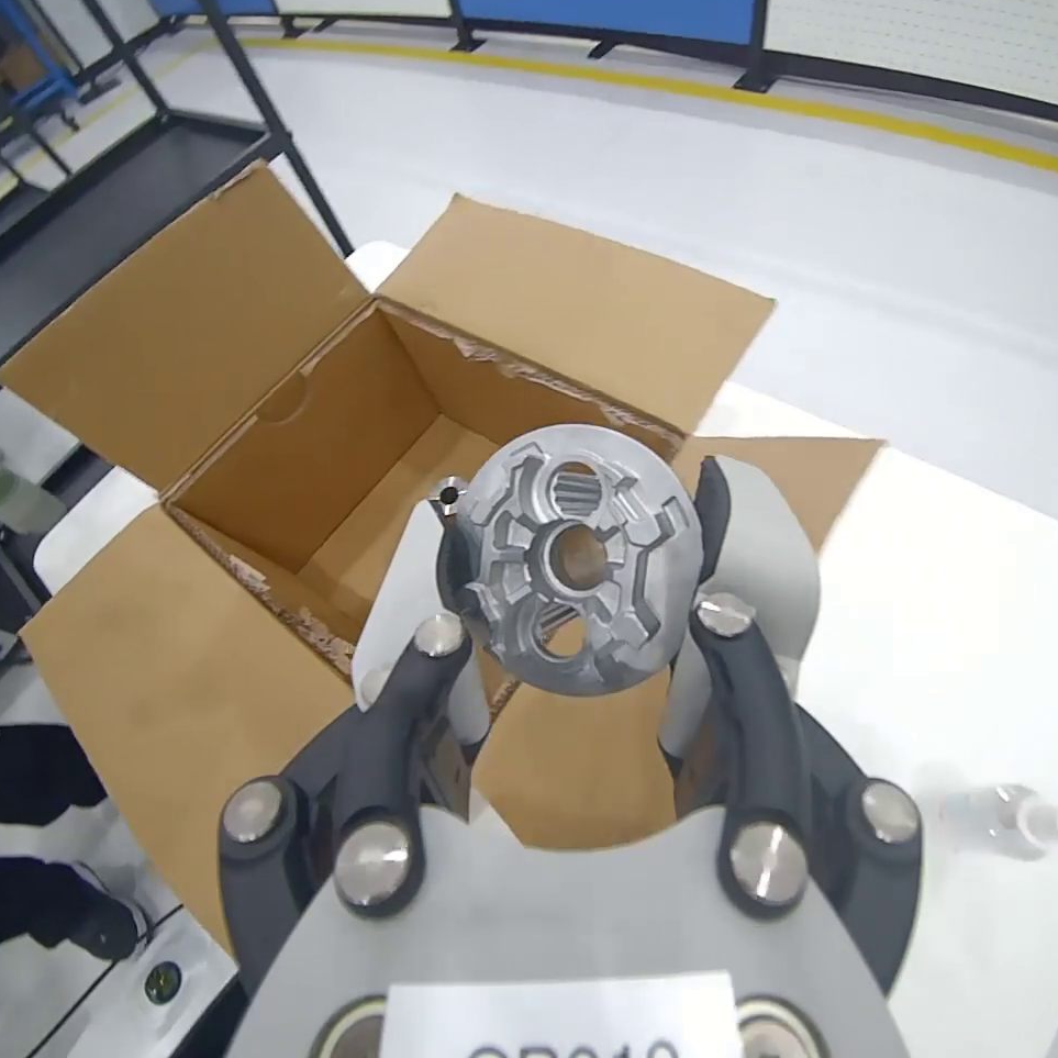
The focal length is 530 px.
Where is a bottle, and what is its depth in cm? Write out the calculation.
Location: (1000, 817)
Edge pixels: (1001, 784), (1001, 853)
Size in pixels = 853 - 784 = 69 px
True size ≈ 3.6 cm
Distance = focal length × true size / size in pixels = 530 × 3.6 / 69 = 27.7 cm
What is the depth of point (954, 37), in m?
1.600
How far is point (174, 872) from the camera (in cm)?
23.8
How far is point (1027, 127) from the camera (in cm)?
172.9
